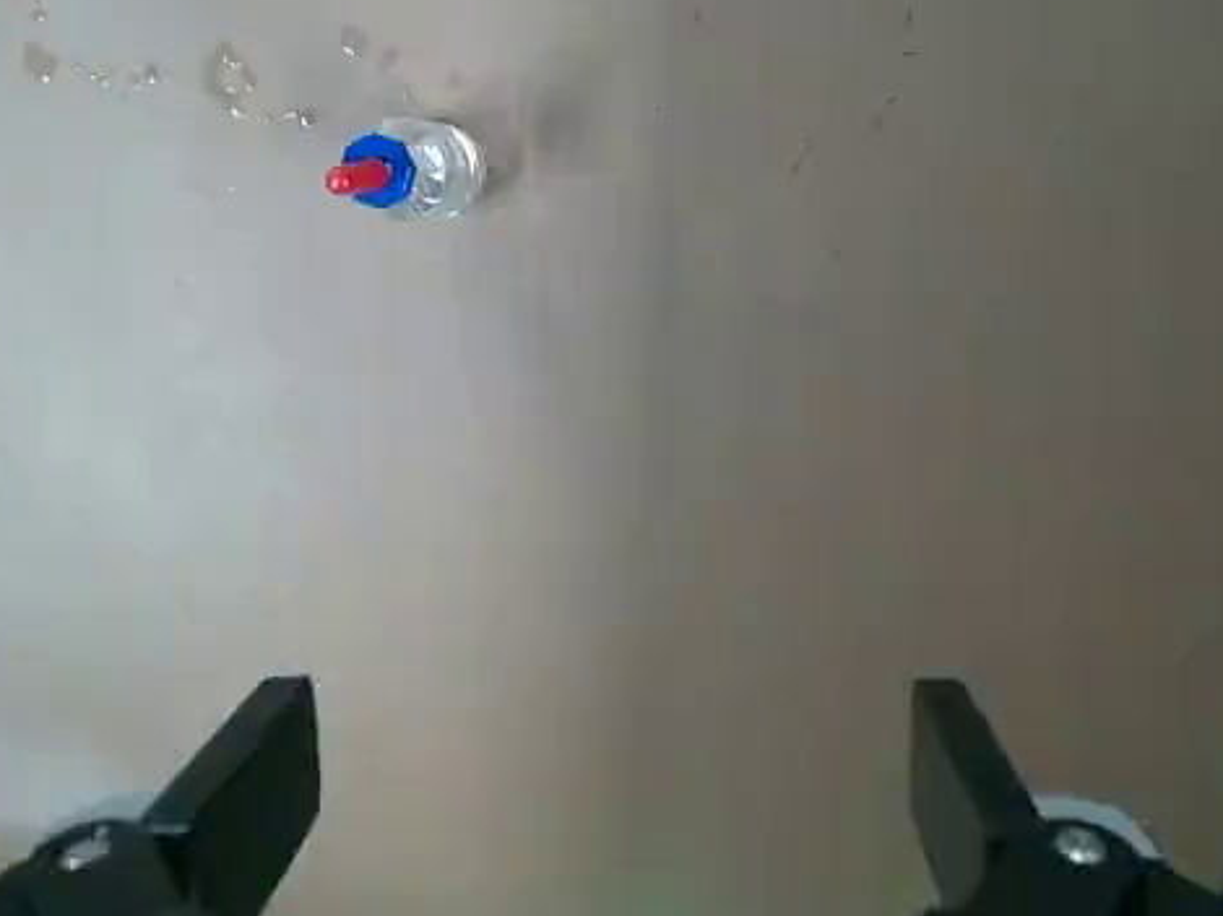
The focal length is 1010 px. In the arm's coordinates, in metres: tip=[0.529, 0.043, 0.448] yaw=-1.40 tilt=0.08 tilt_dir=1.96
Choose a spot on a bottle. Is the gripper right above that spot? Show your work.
Bottle: at (404, 175)
Spot straight below the gripper: (724, 329)
Error right in the image ≈ -0.151 m
Error up in the image ≈ 0.089 m
Image right, in the arm's axes = (cos(yaw), sin(yaw)) = (cos(-1.40), sin(-1.40)) = (0.170, -0.985)
Image up, in the arm's axes = (-sin(yaw), cos(yaw)) = (0.985, 0.170)
Move = error right × image right + error up × image up = -0.151 × (0.170, -0.985) + 0.089 × (0.985, 0.170) = (0.062, 0.164) m
New position = tip + move = (0.529, 0.043) + (0.062, 0.164) = (0.591, 0.207) m
Length of the move = √(0.062² + 0.164²) = 0.175 m
Lined up (within 0.02 m)? 0.175 ≥ 0.02, so no
